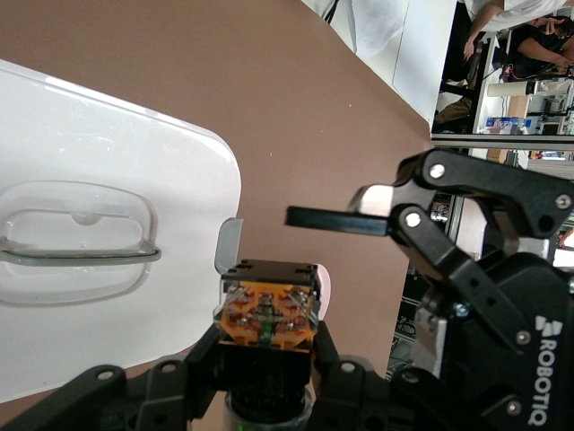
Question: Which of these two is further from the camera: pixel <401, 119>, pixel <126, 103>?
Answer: pixel <401, 119>

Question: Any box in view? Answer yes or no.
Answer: yes

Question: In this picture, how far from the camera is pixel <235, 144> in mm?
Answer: 564 millimeters

